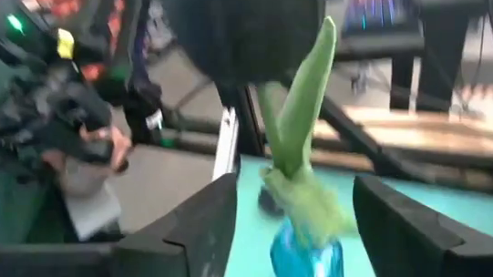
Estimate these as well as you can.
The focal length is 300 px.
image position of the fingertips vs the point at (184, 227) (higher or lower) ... higher
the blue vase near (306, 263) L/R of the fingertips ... right
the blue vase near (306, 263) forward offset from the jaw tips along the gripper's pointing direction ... 7.6 centimetres
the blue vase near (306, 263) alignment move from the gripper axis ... right: 1.6 centimetres, down: 11.0 centimetres
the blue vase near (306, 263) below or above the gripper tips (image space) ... below
